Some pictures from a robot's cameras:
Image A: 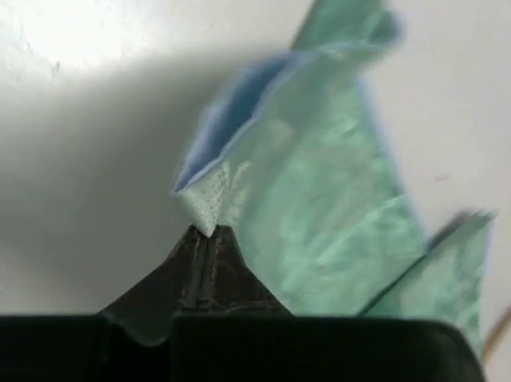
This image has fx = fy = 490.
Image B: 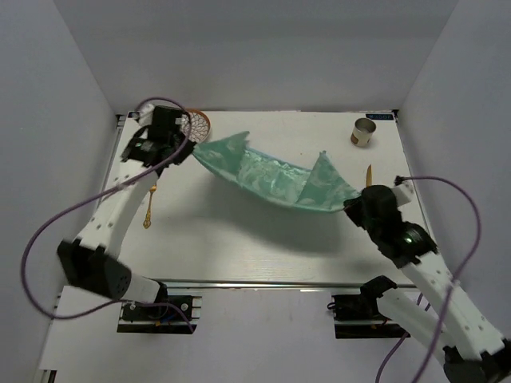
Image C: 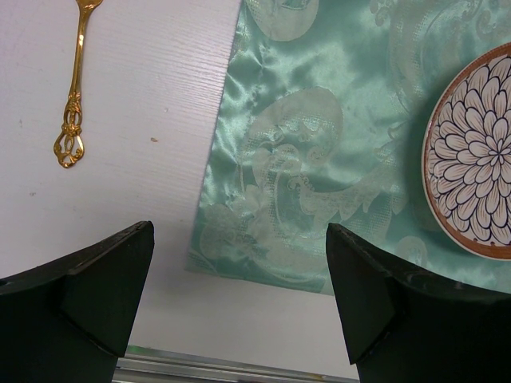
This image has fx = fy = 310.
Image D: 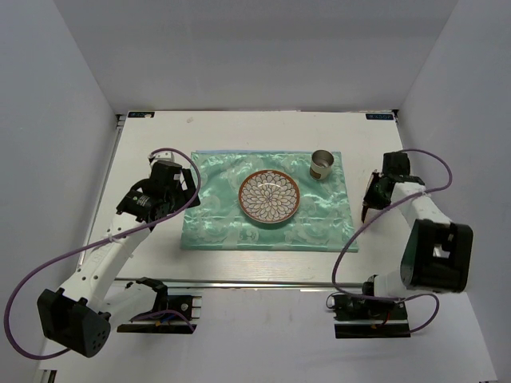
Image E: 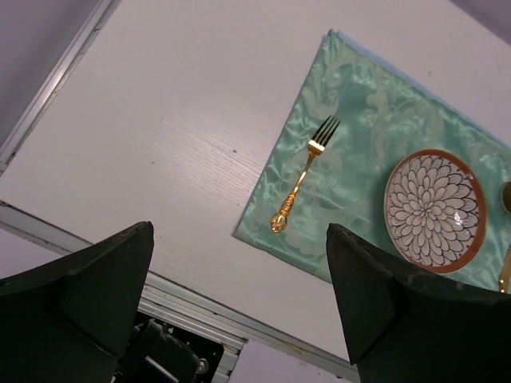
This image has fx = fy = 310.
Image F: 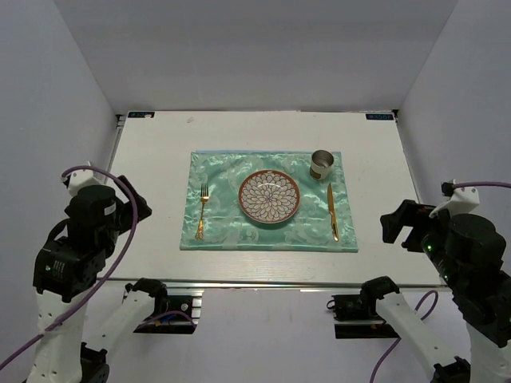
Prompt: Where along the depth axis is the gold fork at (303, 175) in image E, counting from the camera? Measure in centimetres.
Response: about 49.4 cm

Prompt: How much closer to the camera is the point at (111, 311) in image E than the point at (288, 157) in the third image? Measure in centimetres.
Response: 19.3 cm

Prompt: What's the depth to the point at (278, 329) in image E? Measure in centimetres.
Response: about 46.3 cm

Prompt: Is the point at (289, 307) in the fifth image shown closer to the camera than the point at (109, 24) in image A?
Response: no

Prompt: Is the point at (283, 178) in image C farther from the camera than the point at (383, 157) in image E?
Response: no

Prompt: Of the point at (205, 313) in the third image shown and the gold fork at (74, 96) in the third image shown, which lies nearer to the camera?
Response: the gold fork at (74, 96) in the third image shown

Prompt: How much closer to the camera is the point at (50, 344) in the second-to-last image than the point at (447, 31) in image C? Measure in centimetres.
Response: 22.1 cm

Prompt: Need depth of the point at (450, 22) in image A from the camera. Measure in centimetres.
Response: about 52.2 cm

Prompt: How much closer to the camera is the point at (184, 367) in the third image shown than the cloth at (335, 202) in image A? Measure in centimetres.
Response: 13.3 cm

